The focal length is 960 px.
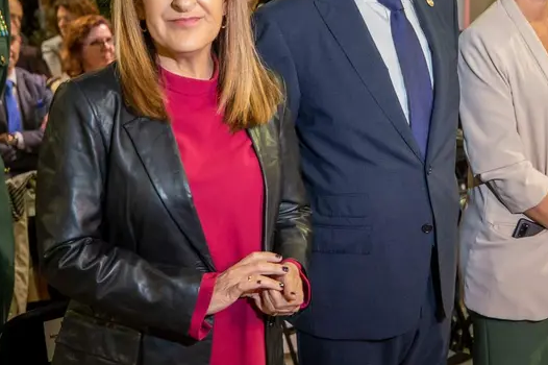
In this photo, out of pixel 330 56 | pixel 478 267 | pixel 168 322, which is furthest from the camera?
pixel 478 267

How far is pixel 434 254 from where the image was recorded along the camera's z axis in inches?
89.0

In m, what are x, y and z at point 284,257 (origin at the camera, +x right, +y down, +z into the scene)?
(0.02, 0.15, 1.99)

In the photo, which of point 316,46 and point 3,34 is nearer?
point 316,46

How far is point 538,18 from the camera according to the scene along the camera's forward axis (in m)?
2.54

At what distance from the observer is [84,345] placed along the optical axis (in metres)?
1.87

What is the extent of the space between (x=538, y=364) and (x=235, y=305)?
1.04 m

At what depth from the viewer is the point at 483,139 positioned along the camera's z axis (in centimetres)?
245

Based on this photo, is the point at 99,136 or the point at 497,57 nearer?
the point at 99,136

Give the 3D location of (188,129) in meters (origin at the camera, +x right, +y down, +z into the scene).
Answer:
(-0.17, -0.10, 1.92)

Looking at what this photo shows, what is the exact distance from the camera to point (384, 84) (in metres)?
2.16

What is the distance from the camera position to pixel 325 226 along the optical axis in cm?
218

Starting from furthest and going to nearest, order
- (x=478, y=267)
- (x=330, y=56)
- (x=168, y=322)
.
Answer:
(x=478, y=267), (x=330, y=56), (x=168, y=322)

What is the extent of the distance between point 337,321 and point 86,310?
1.94ft

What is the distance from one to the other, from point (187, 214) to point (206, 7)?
405mm

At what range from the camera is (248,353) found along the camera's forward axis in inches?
78.0

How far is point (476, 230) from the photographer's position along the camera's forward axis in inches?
101

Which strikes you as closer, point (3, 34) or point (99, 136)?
point (99, 136)

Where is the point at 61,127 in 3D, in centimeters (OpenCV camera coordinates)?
(-39, -10, 183)

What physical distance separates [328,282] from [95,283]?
605 mm

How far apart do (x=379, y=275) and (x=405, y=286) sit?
75 mm

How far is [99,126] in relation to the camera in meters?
1.83

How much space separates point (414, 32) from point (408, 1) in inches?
3.6
